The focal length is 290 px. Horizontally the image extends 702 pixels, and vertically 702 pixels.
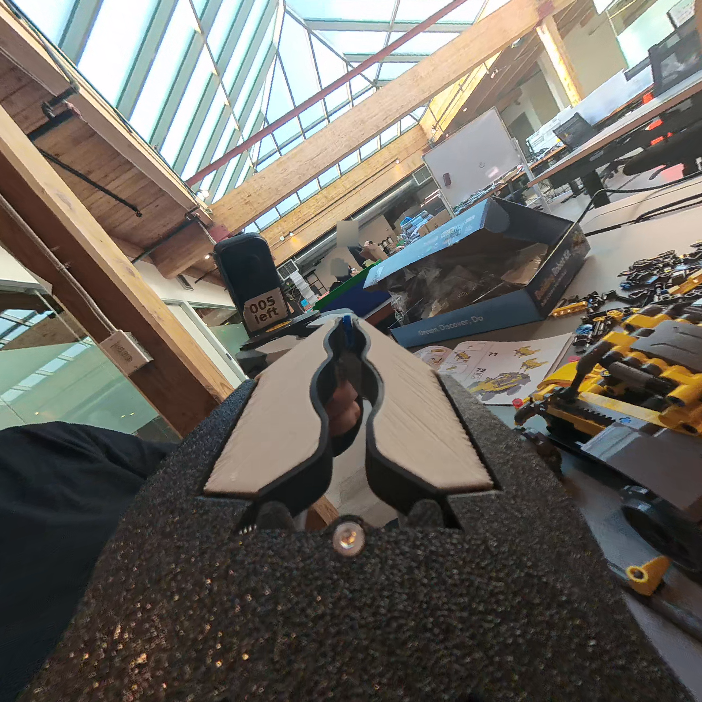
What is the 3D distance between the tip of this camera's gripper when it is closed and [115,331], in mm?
974

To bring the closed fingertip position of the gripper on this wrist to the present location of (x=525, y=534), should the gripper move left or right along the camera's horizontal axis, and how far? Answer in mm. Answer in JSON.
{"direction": "right", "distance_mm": 34}

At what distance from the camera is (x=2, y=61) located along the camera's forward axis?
6.648ft

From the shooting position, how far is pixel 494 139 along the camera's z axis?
294.7 cm

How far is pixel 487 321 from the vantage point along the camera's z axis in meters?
0.478

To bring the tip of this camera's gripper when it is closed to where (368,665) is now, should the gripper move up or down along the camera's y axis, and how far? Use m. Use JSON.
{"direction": "down", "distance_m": 0.055}

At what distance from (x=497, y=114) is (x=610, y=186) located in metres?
1.852

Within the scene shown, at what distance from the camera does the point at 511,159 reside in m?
3.014

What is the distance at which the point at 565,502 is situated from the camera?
6.2cm

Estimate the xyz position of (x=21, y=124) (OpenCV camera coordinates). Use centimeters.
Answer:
(-269.4, -184.8, 240.7)

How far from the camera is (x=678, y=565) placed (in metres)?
0.140

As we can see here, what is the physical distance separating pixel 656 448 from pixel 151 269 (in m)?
5.987

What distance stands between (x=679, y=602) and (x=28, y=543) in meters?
0.435

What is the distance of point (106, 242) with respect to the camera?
0.945m

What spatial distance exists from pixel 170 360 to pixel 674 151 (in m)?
2.830

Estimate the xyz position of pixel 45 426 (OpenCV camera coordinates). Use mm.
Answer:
(-360, 89, 347)

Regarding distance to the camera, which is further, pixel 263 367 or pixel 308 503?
pixel 263 367

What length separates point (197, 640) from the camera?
0.041 metres

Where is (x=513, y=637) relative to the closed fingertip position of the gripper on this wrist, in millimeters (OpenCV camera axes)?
(23, 54, -112)

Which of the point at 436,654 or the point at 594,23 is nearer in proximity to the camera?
the point at 436,654

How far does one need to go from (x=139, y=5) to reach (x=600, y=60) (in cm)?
644.5

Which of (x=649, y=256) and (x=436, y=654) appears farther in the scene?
(x=649, y=256)

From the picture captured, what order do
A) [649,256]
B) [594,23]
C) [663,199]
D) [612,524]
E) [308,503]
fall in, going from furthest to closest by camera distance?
[594,23], [663,199], [649,256], [612,524], [308,503]

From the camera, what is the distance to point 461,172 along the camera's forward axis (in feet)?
9.747

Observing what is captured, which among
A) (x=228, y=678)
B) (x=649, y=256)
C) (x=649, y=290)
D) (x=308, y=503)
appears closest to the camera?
(x=228, y=678)

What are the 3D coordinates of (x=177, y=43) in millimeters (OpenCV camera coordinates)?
(-2174, -3850, 3690)

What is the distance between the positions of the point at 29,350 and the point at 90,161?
7.078ft
